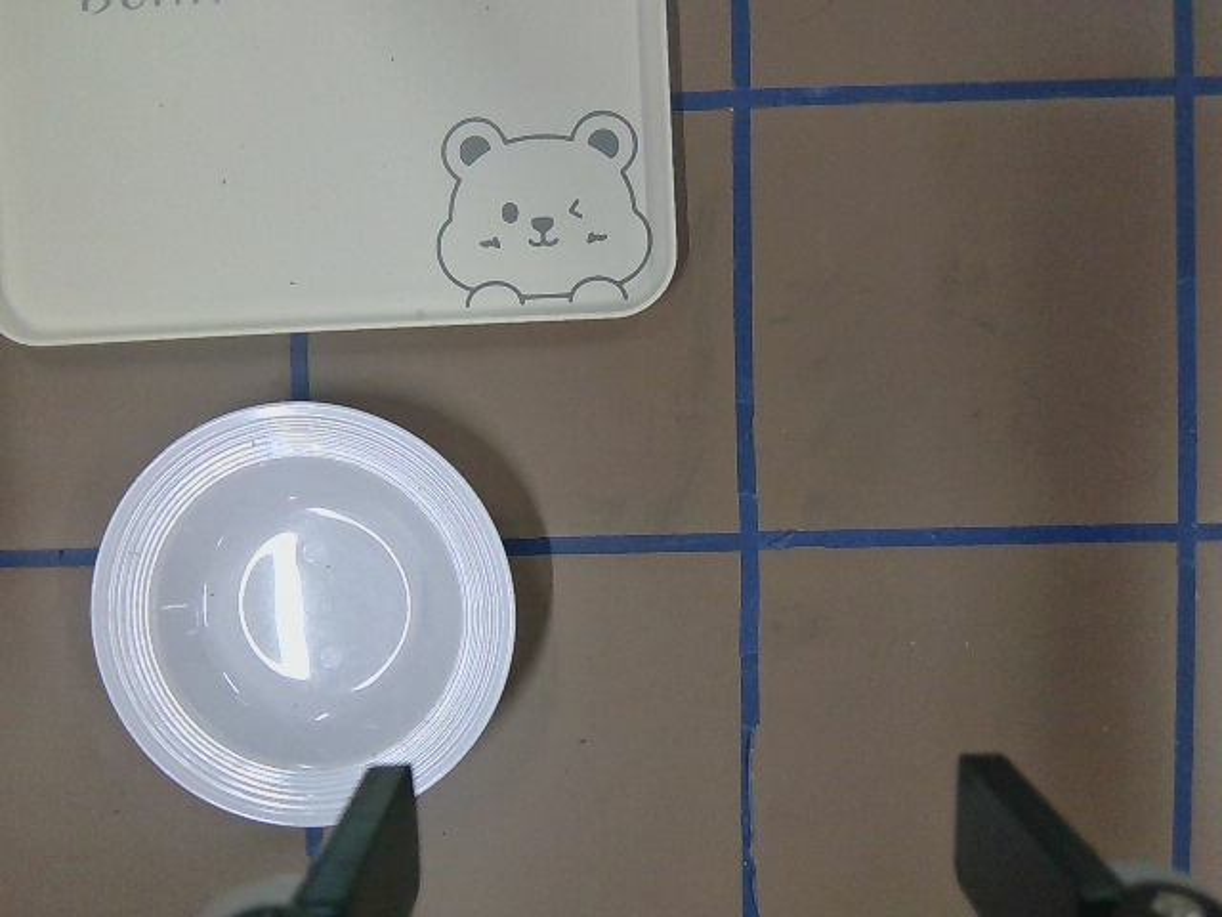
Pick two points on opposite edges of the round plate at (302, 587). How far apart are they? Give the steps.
Physical size ≈ 22.3 cm
Edges: (106, 683), (499, 538)
Size in pixels = √((499 − 106)² + (683 − 538)²) = 419 px
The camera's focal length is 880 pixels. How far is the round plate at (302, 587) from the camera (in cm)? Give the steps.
Depth = focal length × physical size ÷ size in pixels = 880 × 22.3 ÷ 419 = 46.8 cm
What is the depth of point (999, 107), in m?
0.465
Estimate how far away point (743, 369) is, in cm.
47.4
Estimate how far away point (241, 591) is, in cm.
48.0
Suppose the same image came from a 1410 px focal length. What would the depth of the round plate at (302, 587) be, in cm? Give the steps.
Depth = focal length × physical size ÷ size in pixels = 1410 × 22.3 ÷ 419 = 75.0 cm
